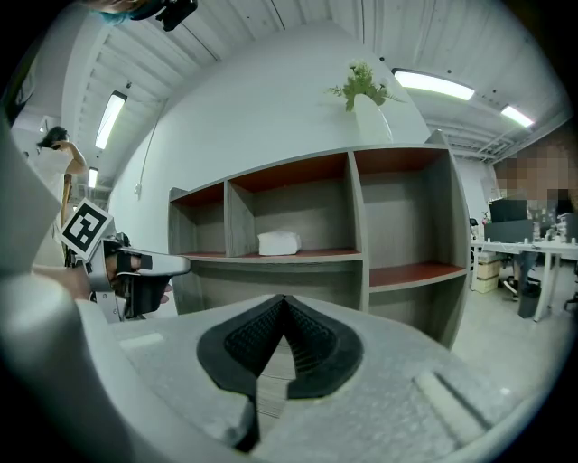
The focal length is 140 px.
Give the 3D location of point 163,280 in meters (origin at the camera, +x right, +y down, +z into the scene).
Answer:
(-0.186, 0.077, 0.156)

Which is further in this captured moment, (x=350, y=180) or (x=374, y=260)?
(x=374, y=260)

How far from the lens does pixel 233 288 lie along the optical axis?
0.466 meters

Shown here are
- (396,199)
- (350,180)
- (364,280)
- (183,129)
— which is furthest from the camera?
(183,129)

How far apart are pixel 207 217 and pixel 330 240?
1.582 ft

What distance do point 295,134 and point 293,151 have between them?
71 mm

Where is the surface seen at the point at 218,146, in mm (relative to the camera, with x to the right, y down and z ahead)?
(-315, -380, 525)

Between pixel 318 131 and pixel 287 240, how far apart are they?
373 millimetres

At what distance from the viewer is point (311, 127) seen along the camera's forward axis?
1.298 ft

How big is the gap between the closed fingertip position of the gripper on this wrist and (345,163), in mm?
302

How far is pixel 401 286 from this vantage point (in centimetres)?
20.1

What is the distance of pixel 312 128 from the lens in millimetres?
394

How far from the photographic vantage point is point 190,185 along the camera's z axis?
575mm

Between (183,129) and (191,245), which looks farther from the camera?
(183,129)

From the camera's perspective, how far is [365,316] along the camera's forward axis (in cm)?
6.7

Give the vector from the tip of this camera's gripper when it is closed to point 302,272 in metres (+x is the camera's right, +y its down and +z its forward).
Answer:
(0.050, 0.073, 0.282)

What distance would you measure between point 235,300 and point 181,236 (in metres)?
0.331

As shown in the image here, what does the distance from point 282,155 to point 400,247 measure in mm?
453

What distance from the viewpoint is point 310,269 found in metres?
0.375

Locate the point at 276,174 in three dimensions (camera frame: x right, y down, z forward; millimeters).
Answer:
(-27, -139, 327)

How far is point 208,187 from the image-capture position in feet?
1.172

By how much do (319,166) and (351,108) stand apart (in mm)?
289

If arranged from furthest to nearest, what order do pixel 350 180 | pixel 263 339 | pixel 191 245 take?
pixel 191 245, pixel 350 180, pixel 263 339

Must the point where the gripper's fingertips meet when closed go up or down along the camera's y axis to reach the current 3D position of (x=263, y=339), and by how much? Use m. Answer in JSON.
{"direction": "down", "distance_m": 0.021}

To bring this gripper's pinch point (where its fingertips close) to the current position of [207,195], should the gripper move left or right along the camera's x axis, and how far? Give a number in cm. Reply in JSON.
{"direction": "left", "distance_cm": 26.7}

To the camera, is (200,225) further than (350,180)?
Yes

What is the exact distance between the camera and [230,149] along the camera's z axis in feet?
1.631
